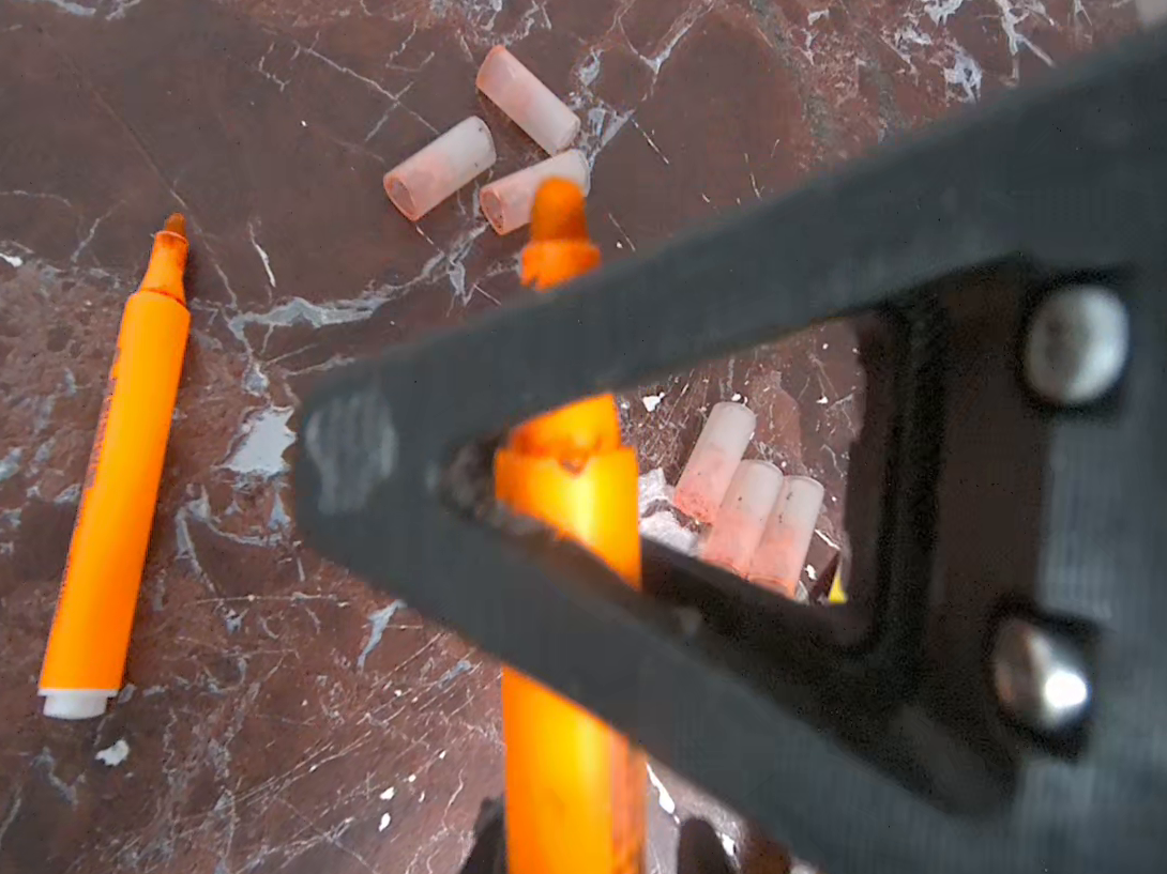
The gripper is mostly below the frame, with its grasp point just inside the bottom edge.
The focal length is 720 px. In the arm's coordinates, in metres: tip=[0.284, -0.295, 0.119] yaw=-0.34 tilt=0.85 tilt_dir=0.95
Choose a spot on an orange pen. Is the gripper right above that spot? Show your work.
Orange pen: pixel (567, 767)
Going straight down, the gripper lands at: (594, 867)
Error right in the picture ≈ -0.011 m
Error up in the picture ≈ 0.012 m
Picture right, in the arm's axes = (cos(yaw), sin(yaw)) = (cos(-0.34), sin(-0.34)) = (0.943, -0.333)
Picture up, in the arm's axes = (-sin(yaw), cos(yaw)) = (0.333, 0.943)
Move = error right × picture right + error up × picture up = -0.011 × (0.943, -0.333) + 0.012 × (0.333, 0.943) = (-0.006, 0.015) m
Target = tip + move = (0.284, -0.295) + (-0.006, 0.015) = (0.278, -0.280) m
Length of the move = √((-0.006)² + 0.015²) = 0.016 m
Lined up (within 0.02 m)? 0.016 < 0.02, so yes
